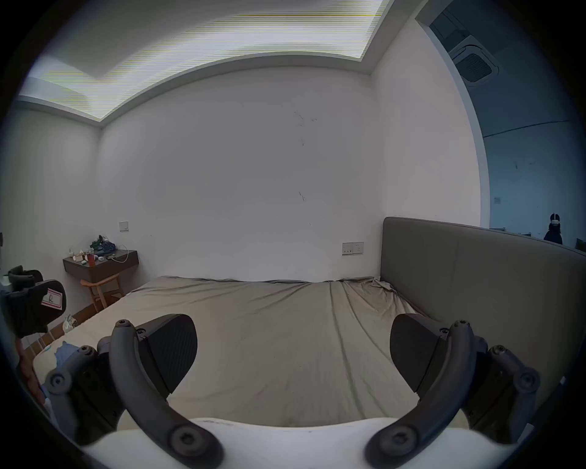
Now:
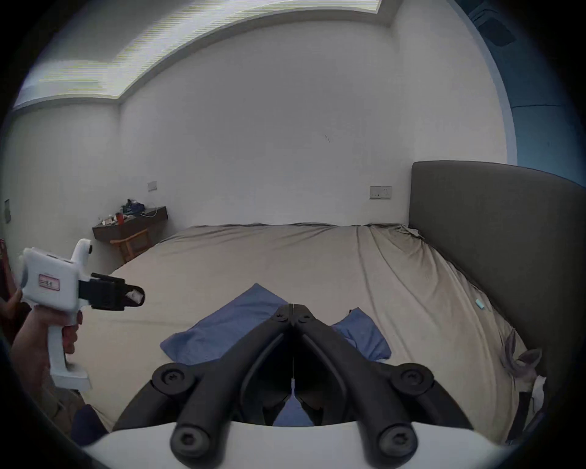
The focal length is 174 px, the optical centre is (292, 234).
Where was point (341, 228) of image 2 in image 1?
[315, 285]
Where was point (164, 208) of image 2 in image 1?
[135, 252]
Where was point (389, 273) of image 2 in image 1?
[364, 336]
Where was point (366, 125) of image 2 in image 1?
[341, 183]
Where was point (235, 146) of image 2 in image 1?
[209, 199]
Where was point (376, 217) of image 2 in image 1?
[349, 272]
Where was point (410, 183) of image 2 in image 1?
[382, 237]
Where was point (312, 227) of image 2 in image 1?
[286, 285]
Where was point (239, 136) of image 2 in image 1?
[214, 188]
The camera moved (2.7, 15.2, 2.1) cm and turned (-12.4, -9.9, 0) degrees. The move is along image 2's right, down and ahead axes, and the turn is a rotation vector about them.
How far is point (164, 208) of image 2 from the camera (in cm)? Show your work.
Same point in image 1: (135, 252)
Lens distortion: too large to triangulate
Depth by eye: about 148.2 cm
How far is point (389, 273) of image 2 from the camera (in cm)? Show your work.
Same point in image 1: (364, 336)
Lens distortion: too large to triangulate
Depth by eye: about 65.4 cm
